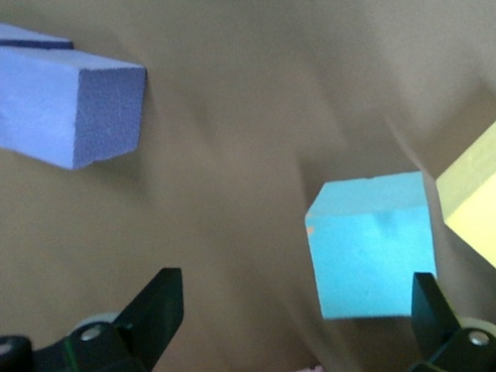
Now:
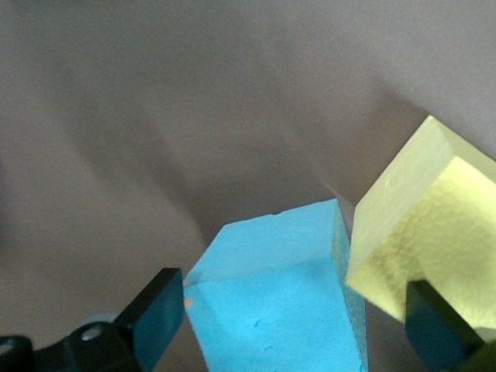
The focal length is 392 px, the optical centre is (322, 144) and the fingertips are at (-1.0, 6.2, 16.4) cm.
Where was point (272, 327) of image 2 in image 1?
[373, 254]
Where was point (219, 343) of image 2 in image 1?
[330, 261]
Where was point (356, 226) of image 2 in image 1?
[443, 188]
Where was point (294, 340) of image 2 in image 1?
[389, 265]
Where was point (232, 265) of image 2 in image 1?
[344, 207]
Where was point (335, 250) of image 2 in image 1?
[427, 203]
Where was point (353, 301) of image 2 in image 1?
[439, 241]
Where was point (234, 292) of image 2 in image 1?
[347, 225]
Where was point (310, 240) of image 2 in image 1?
[405, 195]
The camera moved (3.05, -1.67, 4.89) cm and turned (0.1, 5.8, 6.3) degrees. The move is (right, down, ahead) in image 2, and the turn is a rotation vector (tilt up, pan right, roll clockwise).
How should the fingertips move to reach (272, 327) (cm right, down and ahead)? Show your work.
Match in image 1: (373, 254)
Lens distortion: small
With the camera's turn undone = (373, 254) rotated by (-0.1, -5.8, -6.3) degrees = (345, 250)
Disparity in y = 250 - 327 = -77 px
Pixels from centre = 250 - 144 = 106 px
Depth = (focal length * move down - pixels from centre * move ahead) / disparity = (392 * (-1.67) - 106 * 4.89) / (-77) = (-654.64 - 518.34) / (-77) = -1172.98 / (-77) = 15.2 cm
Right of the camera = (x - centre x) * depth / focal length = (272 - 322) * 15.2 / 392 = -1.9 cm
Down from the camera = (y - centre y) * depth / focal length = (327 - 144) * 15.2 / 392 = 7.1 cm
From the fingertips = (right, down, depth) - fingertips = (-1.9, 7.1, 15.2) - (-1.0, 6.2, 16.4) = (-0.9, 0.9, -1.2) cm
If I closed now, would that point be between the fingertips? yes
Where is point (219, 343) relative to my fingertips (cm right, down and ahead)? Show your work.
Match in image 1: (330, 261)
Lens distortion: small
With the camera's turn undone = (330, 261) rotated by (-0.1, -5.8, -6.3) degrees = (303, 263)
Disparity in x = 303 - 219 = 84 px
Pixels from centre = 303 - 322 = -19 px
Depth = (focal length * move right - pixels from centre * move ahead) / disparity = (392 * 3.05 - (-19) * 4.89) / 84 = (1195.6 - (-92.91)) / 84 = 1288.51 / 84 = 15.3 cm
Right of the camera = (x - centre x) * depth / focal length = (219 - 322) * 15.3 / 392 = -4.0 cm
Down from the camera = (y - centre y) * depth / focal length = (343 - 144) * 15.3 / 392 = 7.8 cm
From the fingertips = (right, down, depth) - fingertips = (-4.0, 7.8, 15.3) - (-1.0, 6.2, 16.4) = (-3.0, 1.6, -1.1) cm
If I closed now, would that point be between the fingertips? maybe
